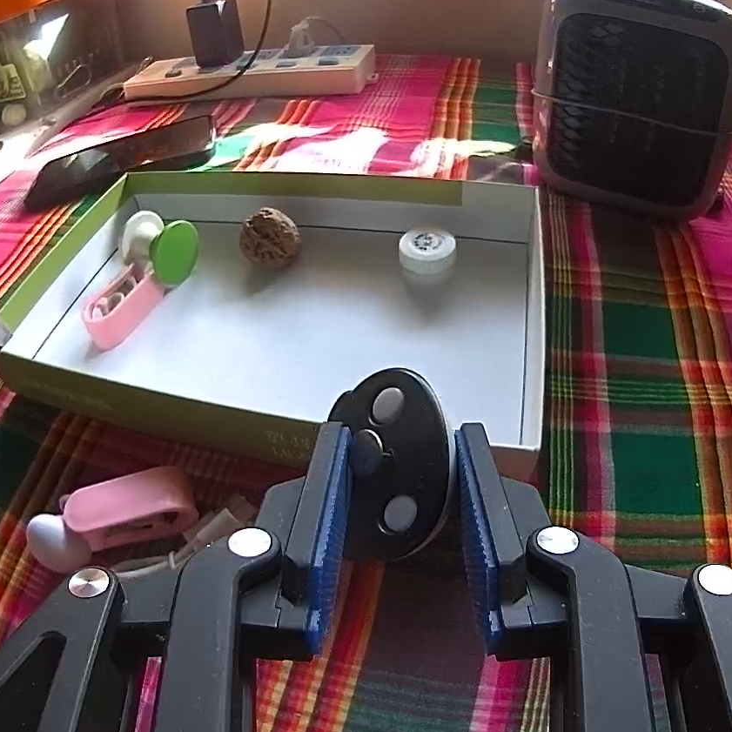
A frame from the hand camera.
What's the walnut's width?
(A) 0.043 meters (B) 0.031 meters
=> B
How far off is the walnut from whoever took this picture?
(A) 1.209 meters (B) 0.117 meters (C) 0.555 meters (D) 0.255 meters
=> D
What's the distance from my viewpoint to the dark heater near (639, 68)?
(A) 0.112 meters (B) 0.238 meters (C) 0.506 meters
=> B
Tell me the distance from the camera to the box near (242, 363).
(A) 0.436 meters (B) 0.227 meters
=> B
